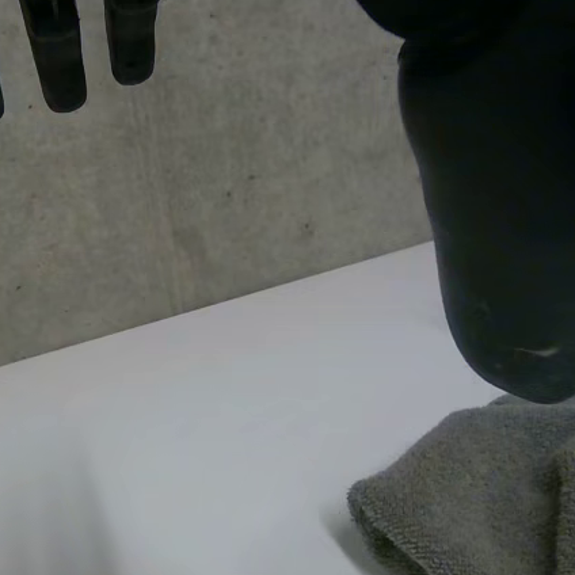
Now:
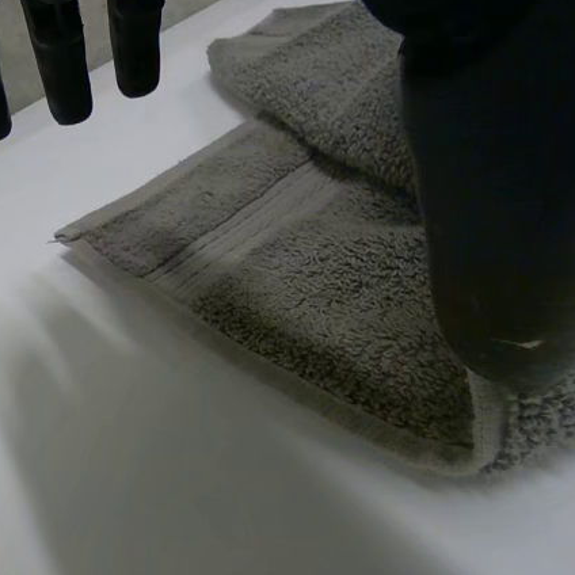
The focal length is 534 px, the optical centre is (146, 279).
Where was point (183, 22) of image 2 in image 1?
[363, 264]
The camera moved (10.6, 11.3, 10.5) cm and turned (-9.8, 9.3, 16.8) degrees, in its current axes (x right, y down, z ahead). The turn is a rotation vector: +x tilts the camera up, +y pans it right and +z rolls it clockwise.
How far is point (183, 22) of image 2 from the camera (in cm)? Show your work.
Same point in image 1: (363, 264)
Lens distortion: small
With the camera's turn undone = (363, 264) rotated by (9.8, -9.3, -16.8) degrees = (247, 126)
Parallax in y = 126 - 22 = 104 px
Pixels from centre = 126 - 279 = -153 px
Depth = (focal length * move down - pixels from centre * move ahead) / parallax = (534 * 11.3 - (-153) * 10.5) / 104 = (6034.2 - (-1606.5)) / 104 = 7640.7 / 104 = 73.5 cm
